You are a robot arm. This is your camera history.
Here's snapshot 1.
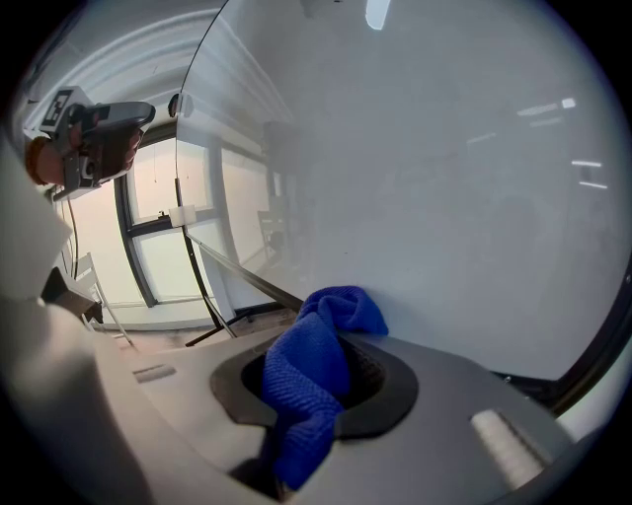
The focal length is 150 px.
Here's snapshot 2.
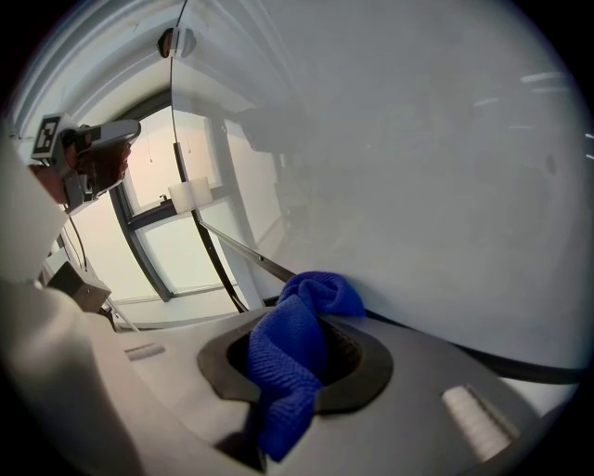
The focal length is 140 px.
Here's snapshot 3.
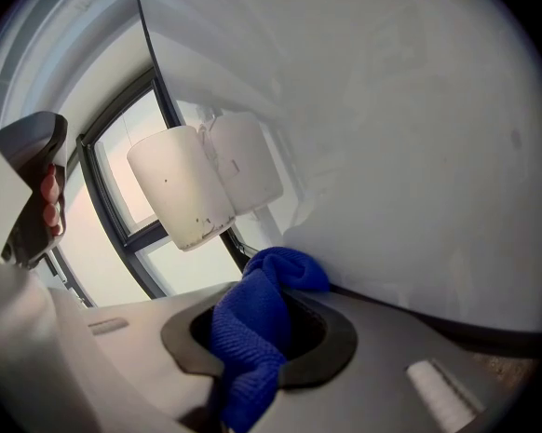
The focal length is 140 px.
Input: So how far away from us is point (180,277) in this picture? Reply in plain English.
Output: The camera sees point (180,277) at a depth of 806 mm.
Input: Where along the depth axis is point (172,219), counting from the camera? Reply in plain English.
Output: The photo places point (172,219) at a depth of 102 mm.
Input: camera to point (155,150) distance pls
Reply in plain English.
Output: Looking through the camera, point (155,150) is about 79 mm away.
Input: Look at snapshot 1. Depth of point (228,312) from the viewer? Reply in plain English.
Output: The range from the camera to point (228,312) is 1160 mm.
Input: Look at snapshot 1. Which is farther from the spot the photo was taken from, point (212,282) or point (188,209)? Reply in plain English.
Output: Of point (212,282) and point (188,209), the one with the larger depth is point (212,282).
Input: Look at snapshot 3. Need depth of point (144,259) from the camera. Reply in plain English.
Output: In camera coordinates, point (144,259) has a depth of 713 mm.
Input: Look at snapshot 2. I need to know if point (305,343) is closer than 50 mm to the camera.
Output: nope
